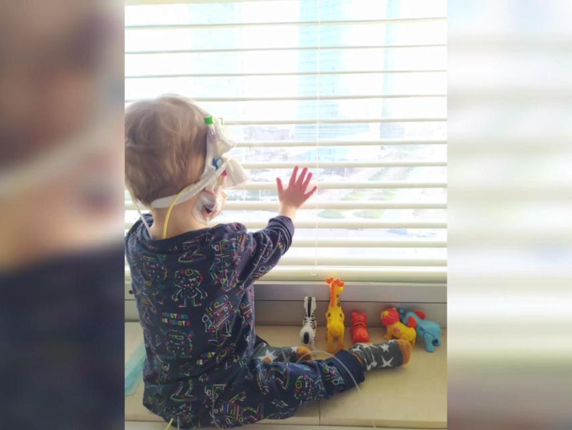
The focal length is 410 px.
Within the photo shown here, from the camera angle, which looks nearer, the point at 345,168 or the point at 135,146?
the point at 135,146

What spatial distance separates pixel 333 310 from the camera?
1114 millimetres

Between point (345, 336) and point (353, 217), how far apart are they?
1.07ft

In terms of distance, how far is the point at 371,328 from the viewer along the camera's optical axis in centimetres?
117

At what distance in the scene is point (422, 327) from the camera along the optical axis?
3.59ft

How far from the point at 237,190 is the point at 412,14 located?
24.2 inches

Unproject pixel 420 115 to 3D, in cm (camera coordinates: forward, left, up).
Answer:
(105, -34, 25)

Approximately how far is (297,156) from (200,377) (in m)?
0.58

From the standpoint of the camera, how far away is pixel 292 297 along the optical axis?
1164 millimetres

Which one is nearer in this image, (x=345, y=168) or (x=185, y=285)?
(x=185, y=285)

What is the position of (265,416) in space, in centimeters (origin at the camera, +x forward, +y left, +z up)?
(85, 4, -41)

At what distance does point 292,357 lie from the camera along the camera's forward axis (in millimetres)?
1022

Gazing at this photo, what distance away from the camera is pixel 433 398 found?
896 millimetres

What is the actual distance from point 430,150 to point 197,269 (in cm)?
67

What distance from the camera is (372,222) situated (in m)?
1.11

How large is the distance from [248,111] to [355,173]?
0.32 m

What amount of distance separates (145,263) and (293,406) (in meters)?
0.43

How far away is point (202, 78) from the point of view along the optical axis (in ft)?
3.53

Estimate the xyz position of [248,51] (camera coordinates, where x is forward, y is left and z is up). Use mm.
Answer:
(1046, 95, 414)

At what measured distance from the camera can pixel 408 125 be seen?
42.1 inches

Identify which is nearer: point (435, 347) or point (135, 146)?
point (135, 146)
